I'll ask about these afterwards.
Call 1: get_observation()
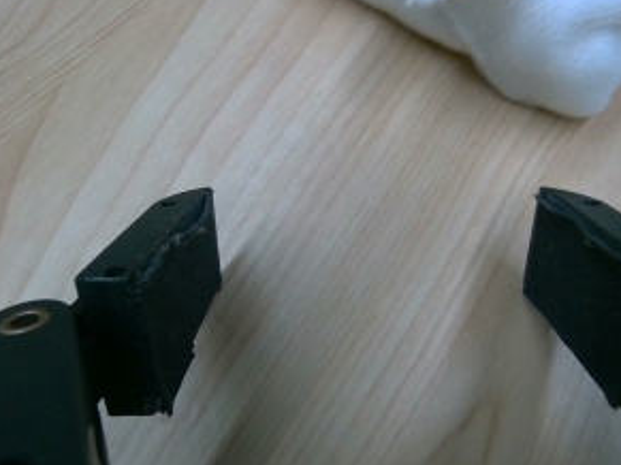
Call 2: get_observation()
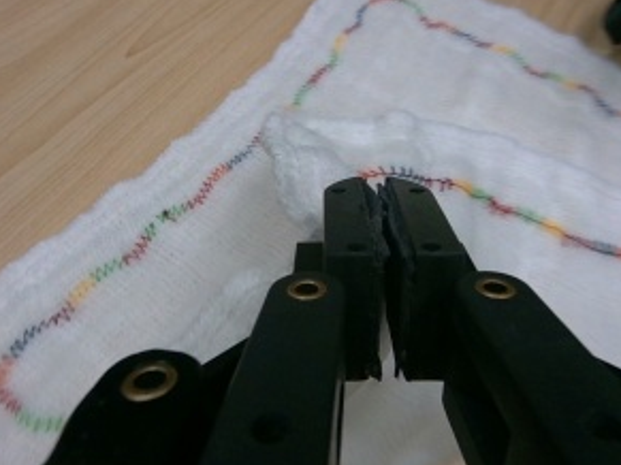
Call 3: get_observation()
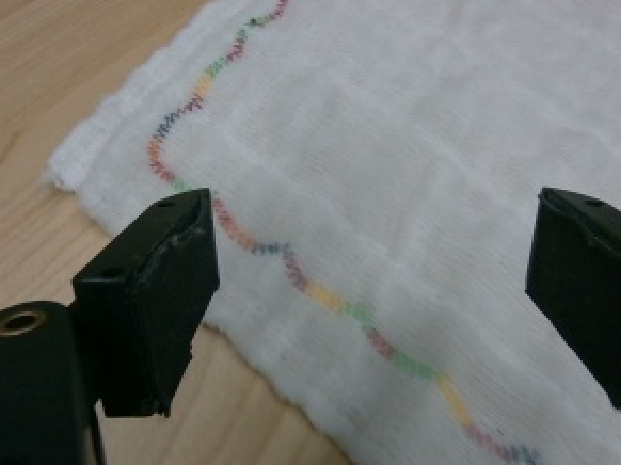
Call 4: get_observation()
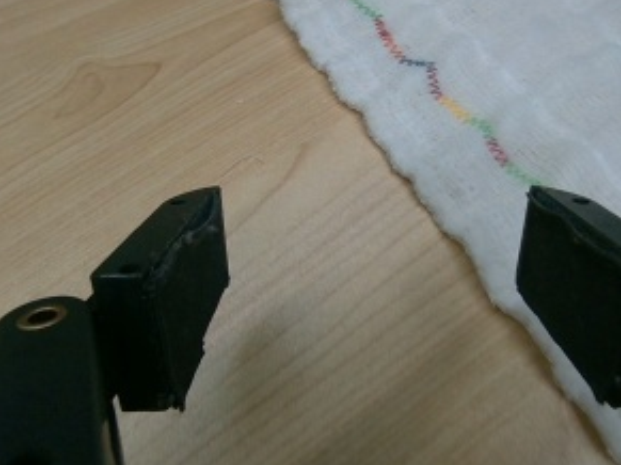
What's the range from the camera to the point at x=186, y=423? 10.8 cm
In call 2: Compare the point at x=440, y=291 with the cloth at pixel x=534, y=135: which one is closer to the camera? the point at x=440, y=291
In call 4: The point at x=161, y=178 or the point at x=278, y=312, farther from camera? the point at x=161, y=178
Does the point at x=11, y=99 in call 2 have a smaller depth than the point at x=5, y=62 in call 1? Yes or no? no
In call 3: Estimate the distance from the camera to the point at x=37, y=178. 16.5 cm
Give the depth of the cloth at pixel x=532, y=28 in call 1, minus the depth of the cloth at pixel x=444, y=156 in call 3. -6.7 cm
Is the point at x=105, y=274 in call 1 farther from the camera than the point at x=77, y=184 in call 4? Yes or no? no
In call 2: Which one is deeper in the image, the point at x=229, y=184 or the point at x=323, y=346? the point at x=229, y=184
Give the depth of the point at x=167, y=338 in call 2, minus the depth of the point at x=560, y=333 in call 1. 7.5 cm
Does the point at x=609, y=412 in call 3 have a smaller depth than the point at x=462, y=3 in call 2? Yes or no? yes
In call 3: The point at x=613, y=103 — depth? 17.9 cm
